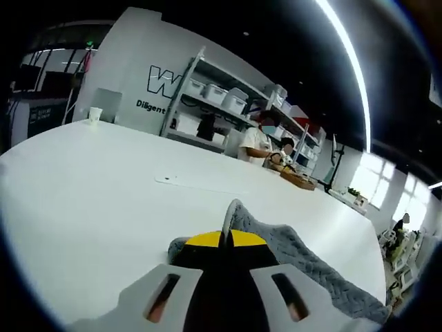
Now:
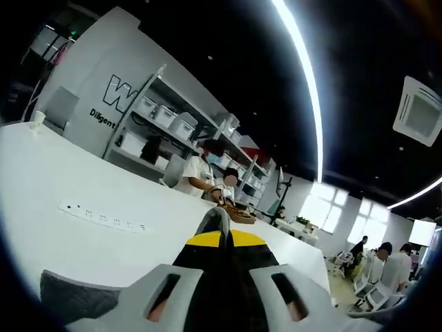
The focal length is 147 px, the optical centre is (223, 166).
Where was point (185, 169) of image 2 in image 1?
[244, 140]
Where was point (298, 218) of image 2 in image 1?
[349, 189]
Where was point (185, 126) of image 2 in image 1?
[237, 101]
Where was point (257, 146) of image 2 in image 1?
[306, 116]
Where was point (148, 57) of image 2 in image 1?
[182, 43]
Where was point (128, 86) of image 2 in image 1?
[170, 72]
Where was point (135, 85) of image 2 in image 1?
[176, 71]
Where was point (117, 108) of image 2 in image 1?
[163, 95]
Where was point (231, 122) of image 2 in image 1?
[279, 93]
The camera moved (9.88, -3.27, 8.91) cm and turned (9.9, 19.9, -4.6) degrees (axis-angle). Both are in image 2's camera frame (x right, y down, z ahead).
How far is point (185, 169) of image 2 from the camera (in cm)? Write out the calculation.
Match in image 1: (244, 140)
Lens distortion: small
Without the rotation = (244, 140) rotated by (-9.9, -19.9, 4.6) degrees = (193, 165)
Disparity in x = 193 − 185 = 8 px, too small to triangulate
Depth by eye ≈ 138.8 cm
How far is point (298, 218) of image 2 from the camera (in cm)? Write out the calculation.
Match in image 1: (349, 189)
Lens distortion: too large to triangulate
Depth by eye ≈ 323.9 cm
